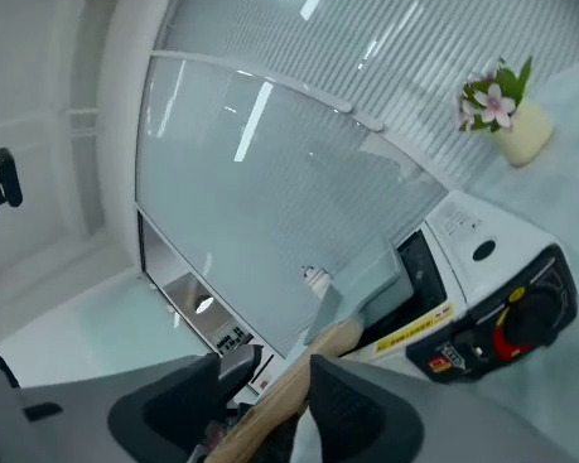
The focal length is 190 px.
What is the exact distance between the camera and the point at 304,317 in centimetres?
84.3

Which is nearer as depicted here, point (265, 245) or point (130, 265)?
point (265, 245)

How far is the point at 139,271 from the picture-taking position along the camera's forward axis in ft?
5.866

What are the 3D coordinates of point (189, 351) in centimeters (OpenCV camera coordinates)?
(-97.2, 117.9, 148.0)

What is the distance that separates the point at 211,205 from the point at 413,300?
2.965 ft

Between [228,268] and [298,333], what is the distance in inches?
19.97

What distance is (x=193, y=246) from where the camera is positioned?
1.067 m

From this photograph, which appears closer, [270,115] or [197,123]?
[270,115]

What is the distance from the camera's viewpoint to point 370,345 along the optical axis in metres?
0.172

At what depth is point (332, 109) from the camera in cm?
54.5

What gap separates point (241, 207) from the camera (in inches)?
32.00

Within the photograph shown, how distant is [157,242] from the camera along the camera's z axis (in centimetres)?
172.9

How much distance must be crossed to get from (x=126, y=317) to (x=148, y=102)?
1975 mm

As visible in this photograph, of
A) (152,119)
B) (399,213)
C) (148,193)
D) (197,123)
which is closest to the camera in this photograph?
(399,213)

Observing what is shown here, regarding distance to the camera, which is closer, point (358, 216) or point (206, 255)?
point (358, 216)

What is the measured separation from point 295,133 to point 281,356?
115.4 cm

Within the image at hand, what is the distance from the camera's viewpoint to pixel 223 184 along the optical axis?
0.821 meters

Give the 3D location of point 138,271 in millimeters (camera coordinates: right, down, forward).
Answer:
(-1778, 428, 1781)

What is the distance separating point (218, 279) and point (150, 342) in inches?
50.56

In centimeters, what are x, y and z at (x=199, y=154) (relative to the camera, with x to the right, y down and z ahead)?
(-41.3, -38.1, 83.3)

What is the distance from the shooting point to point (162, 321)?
1556 millimetres

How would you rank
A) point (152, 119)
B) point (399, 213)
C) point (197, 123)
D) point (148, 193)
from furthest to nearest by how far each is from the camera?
point (148, 193)
point (152, 119)
point (197, 123)
point (399, 213)

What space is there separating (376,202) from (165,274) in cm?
229.7
